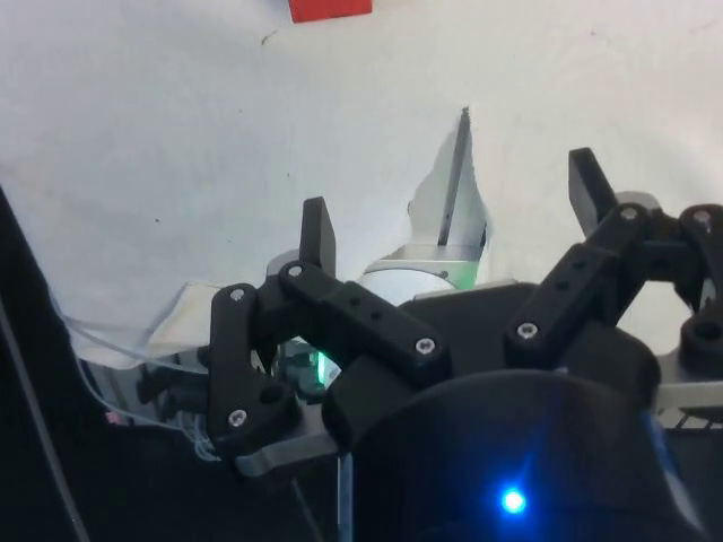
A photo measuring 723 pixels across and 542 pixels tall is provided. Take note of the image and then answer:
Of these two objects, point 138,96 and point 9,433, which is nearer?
point 138,96

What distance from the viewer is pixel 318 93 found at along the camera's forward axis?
0.52m

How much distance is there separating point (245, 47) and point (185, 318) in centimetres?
31.7

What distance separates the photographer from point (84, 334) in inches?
28.97

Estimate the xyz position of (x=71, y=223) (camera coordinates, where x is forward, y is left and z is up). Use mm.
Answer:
(619, 261, 54)

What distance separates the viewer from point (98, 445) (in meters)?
0.91

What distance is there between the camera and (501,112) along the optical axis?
0.53 metres

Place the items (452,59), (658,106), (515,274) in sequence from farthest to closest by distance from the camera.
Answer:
(515,274) > (658,106) > (452,59)

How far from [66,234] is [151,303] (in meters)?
0.11

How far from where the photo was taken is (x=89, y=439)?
0.91m

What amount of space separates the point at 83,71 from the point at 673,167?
1.535 feet

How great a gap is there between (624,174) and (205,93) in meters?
0.34

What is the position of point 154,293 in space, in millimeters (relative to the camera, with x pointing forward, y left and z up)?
(695, 211, -10)

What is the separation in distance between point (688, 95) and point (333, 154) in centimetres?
27.3

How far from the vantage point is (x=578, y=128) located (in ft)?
1.78

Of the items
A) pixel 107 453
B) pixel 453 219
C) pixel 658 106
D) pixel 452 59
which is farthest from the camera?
pixel 107 453

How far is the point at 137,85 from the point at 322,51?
14.0cm

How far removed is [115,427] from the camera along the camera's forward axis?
0.91 meters

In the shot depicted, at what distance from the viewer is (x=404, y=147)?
555mm

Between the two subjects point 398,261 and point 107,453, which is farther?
point 107,453

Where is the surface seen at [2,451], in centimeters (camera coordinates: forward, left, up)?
(89.9, 46.8, -21.8)

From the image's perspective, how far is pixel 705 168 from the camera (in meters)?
0.57
